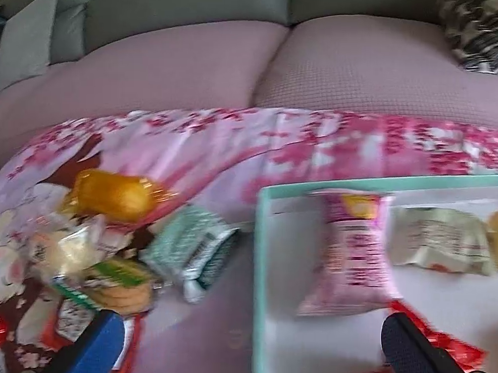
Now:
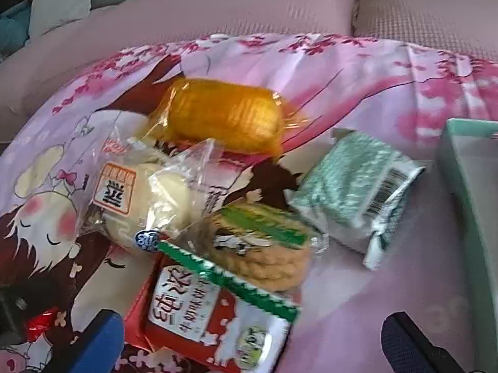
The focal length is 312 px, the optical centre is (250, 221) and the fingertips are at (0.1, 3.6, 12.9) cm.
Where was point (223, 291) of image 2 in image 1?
[95, 314]
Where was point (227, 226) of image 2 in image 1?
[95, 274]
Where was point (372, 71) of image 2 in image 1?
[238, 144]
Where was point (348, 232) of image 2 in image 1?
[173, 278]
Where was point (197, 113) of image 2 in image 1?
[94, 195]
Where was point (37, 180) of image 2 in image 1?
out of view
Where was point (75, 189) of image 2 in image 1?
[21, 245]
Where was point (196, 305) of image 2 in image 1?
[81, 322]
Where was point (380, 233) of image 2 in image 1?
[194, 278]
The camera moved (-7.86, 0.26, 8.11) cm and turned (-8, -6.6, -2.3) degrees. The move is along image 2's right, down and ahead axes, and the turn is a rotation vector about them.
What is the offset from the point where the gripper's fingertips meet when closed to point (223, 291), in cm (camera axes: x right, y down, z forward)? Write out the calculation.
Match in image 1: (95, 314)
Lens distortion: too large to triangulate
Depth by eye ≈ 13.6 cm
Right of the camera = (x − centre x) × depth / focal length = (223 − 250) × 13.6 / 312 = -1.2 cm
Down from the camera = (y − centre y) × depth / focal length = (291 − 221) × 13.6 / 312 = 3.1 cm
From the fingertips = (right, down, depth) − fingertips = (-1.2, 3.1, 13.6) − (0.1, 3.6, 12.9) = (-1.3, -0.5, 0.7) cm
Between the fingers? maybe
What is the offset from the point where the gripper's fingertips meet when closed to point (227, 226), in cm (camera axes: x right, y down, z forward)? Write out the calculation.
Match in image 1: (95, 274)
Lens distortion: too large to triangulate
Depth by eye ≈ 13.6 cm
Right of the camera = (x − centre x) × depth / focal length = (227 − 250) × 13.6 / 312 = -1.0 cm
Down from the camera = (y − centre y) × depth / focal length = (226 − 221) × 13.6 / 312 = 0.2 cm
From the fingertips = (right, down, depth) − fingertips = (-1.0, 0.2, 13.6) − (0.1, 3.6, 12.9) = (-1.1, -3.4, 0.7) cm
Between the fingers? no
